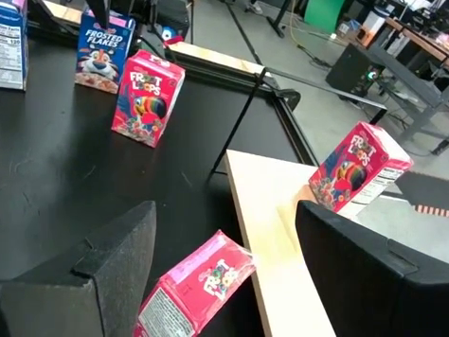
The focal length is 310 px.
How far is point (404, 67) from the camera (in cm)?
313.6
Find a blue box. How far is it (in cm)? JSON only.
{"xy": [11, 73], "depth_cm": 43.6}
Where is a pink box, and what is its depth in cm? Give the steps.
Pixel: (369, 161)
Edge pixels: (335, 149), (379, 193)
Apparent size = sqrt((379 - 335)^2 + (193 - 149)^2) = 62 px
Real size ≈ 8.1 cm
Depth = focal length * real size / apparent size = 310 * 8.1 / 62 = 40.5 cm
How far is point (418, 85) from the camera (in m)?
3.007
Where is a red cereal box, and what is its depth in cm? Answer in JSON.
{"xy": [152, 77], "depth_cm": 40.8}
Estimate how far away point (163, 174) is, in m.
0.445
